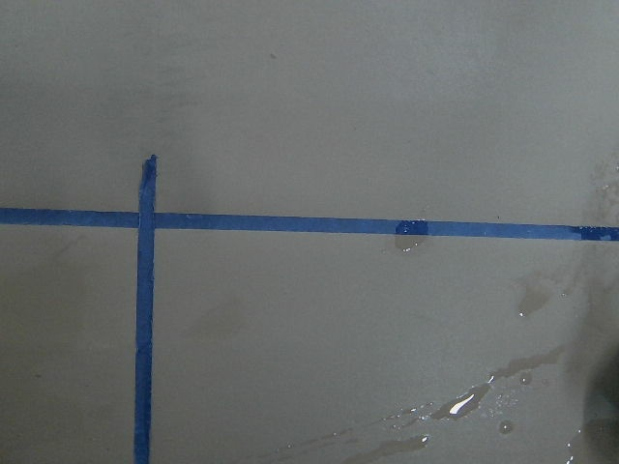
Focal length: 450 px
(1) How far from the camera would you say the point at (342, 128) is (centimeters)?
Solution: Approx. 30.2 cm.
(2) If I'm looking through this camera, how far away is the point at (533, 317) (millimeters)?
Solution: Approx. 325 mm.
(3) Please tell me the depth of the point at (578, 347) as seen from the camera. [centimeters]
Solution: Approx. 33.1 cm.
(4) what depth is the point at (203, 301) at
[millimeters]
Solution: Approx. 293 mm.
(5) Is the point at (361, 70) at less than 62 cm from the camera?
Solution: Yes.
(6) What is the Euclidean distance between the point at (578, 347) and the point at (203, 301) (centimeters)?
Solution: Approx. 27.3 cm.
